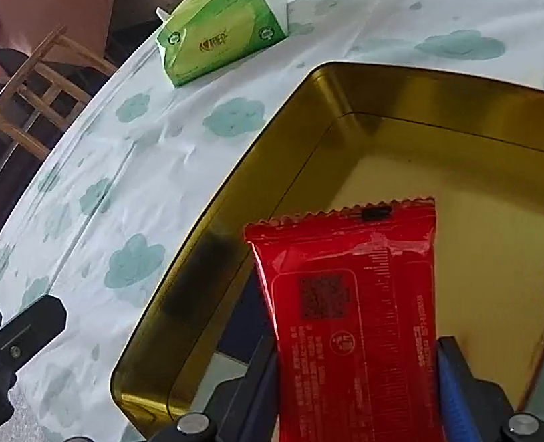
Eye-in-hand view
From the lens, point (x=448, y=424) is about 87 mm away.
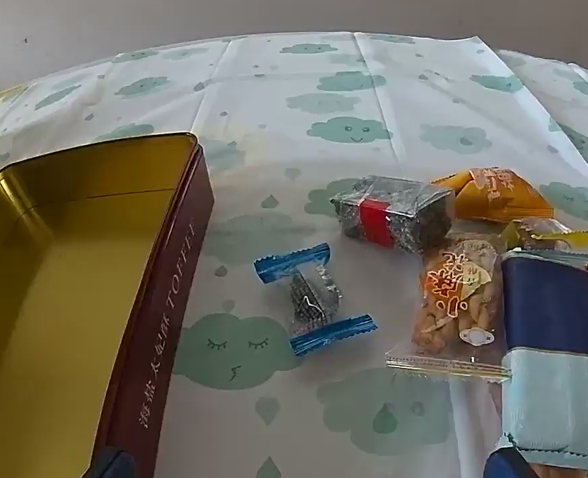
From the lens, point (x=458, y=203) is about 253 mm away.
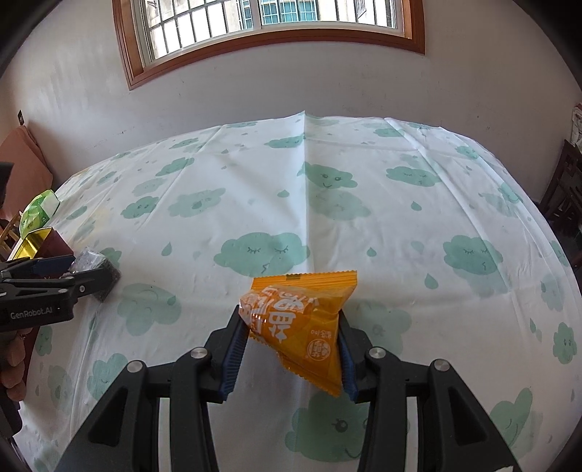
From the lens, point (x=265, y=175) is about 243 mm away.
